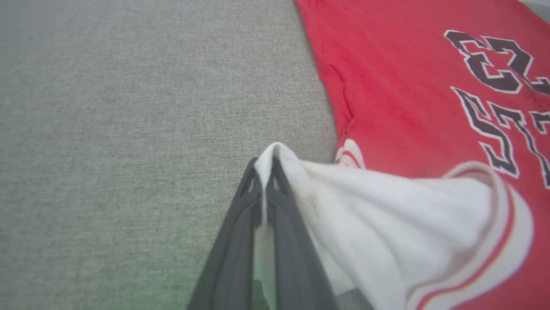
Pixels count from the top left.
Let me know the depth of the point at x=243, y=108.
The depth is 13.3 centimeters.
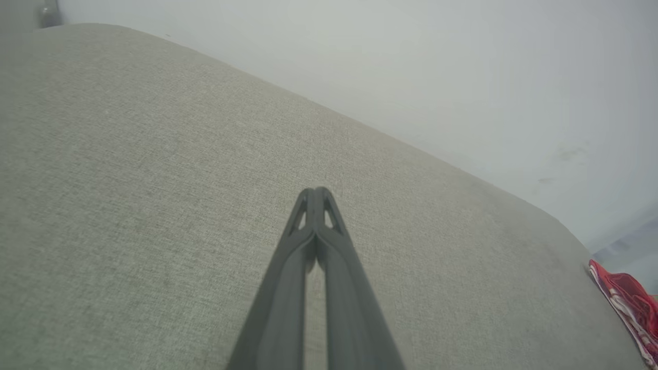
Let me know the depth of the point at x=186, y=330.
The depth is 14.9 centimeters.
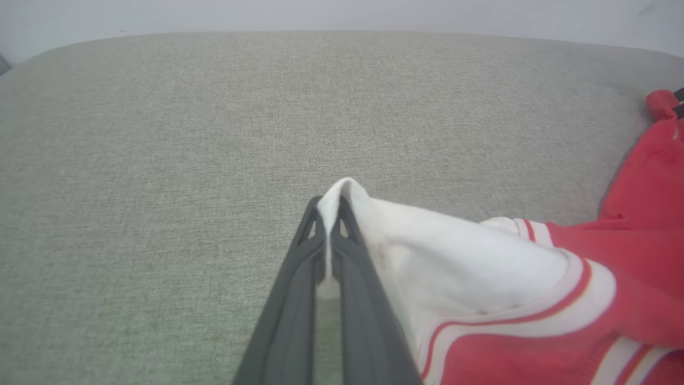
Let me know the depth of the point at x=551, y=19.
The depth is 53.6 centimeters.
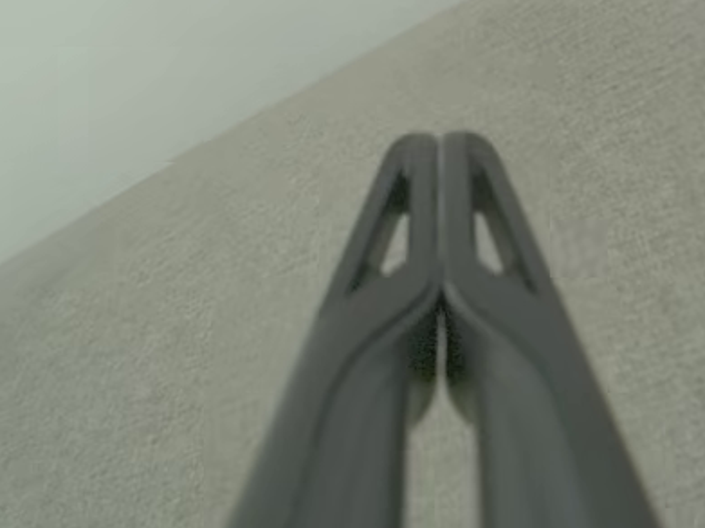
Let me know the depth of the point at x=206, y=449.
The depth is 32.7 centimeters.
